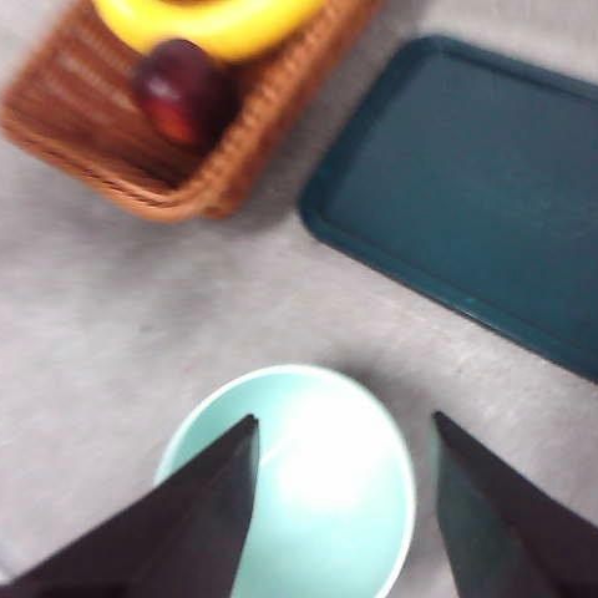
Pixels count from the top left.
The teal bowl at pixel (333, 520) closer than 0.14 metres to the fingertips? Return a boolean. False
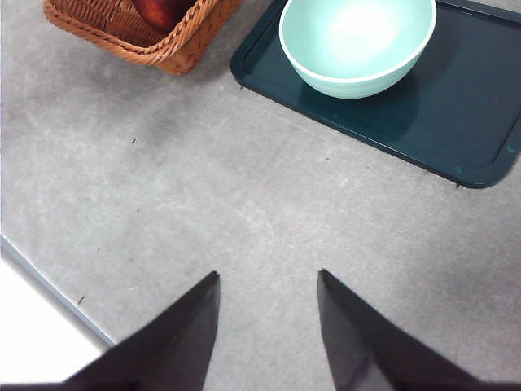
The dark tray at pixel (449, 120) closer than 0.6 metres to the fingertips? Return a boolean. True
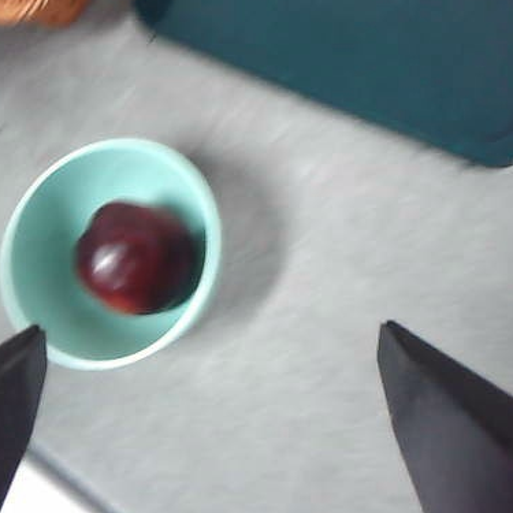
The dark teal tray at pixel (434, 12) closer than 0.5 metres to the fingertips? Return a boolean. True
